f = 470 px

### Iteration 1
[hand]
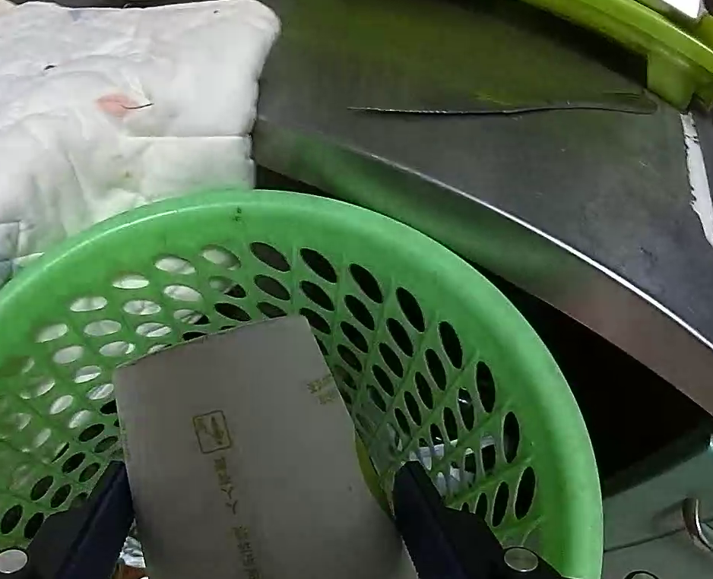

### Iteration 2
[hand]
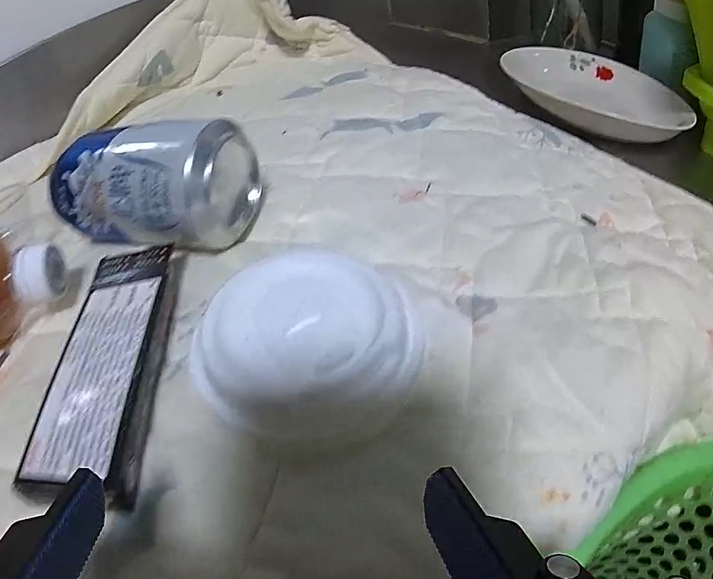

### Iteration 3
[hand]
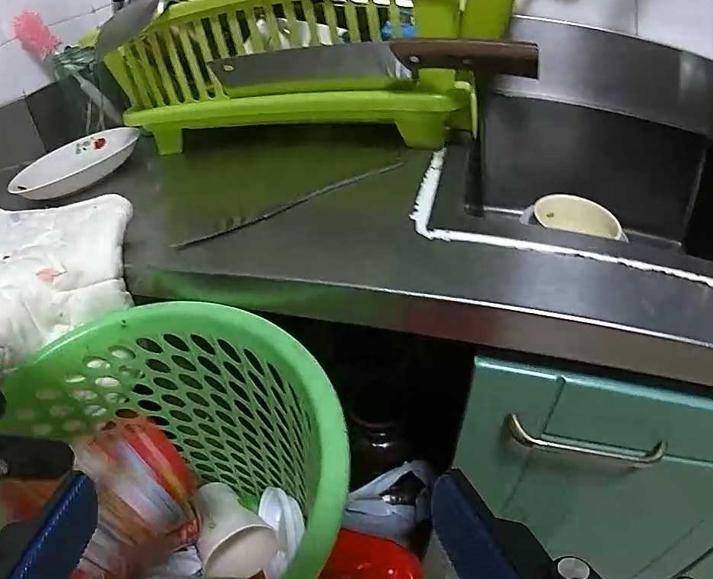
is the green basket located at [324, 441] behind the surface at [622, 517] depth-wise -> No.
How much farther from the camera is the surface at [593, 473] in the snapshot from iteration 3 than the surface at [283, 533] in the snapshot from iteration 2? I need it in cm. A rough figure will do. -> 19 centimeters.
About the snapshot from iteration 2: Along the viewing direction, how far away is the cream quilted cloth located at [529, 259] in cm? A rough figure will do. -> 21 centimeters.
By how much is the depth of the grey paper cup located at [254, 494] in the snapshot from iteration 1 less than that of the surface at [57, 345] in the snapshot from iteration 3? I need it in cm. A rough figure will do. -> 21 centimeters.
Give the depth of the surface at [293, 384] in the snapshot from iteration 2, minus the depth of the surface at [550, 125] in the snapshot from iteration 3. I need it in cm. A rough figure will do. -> -45 centimeters.
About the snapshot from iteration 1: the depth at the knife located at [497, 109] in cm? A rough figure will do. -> 21 centimeters.
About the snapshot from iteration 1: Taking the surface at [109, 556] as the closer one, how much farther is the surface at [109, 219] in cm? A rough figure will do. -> 11 centimeters.
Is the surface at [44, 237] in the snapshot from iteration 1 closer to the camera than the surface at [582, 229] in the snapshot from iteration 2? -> Yes.
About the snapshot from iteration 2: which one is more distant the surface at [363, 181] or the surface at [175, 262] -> The surface at [363, 181].
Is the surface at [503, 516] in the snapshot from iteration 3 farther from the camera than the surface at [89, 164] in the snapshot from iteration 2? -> Yes.
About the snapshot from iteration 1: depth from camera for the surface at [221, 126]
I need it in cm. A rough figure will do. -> 18 centimeters.
